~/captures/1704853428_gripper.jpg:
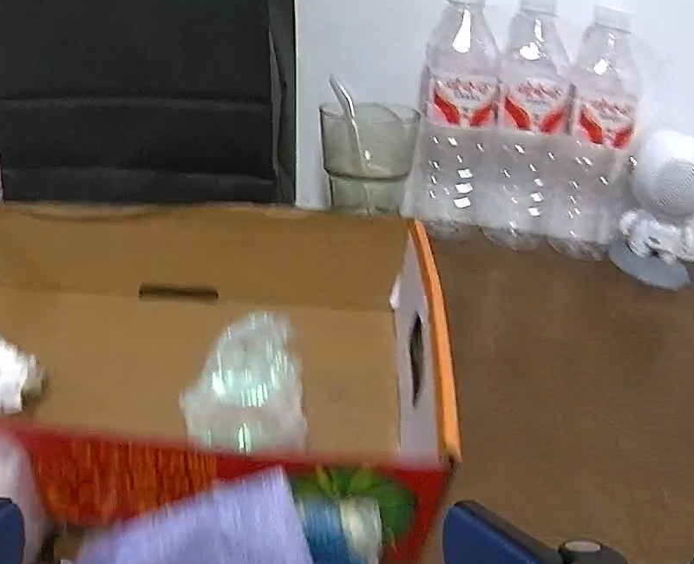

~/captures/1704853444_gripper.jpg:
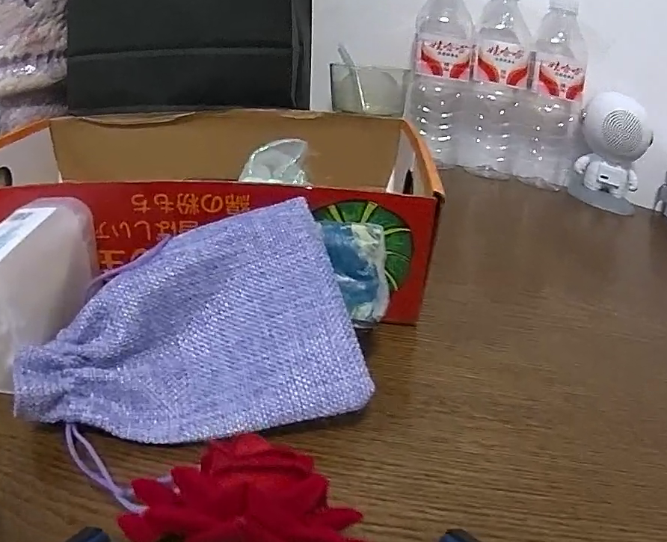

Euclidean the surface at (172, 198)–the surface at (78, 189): 5cm
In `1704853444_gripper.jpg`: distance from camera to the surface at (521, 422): 23cm
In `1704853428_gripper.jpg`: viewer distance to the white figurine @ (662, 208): 53cm
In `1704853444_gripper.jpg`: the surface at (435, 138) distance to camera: 61cm
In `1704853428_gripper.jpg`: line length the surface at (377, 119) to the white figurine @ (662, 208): 27cm
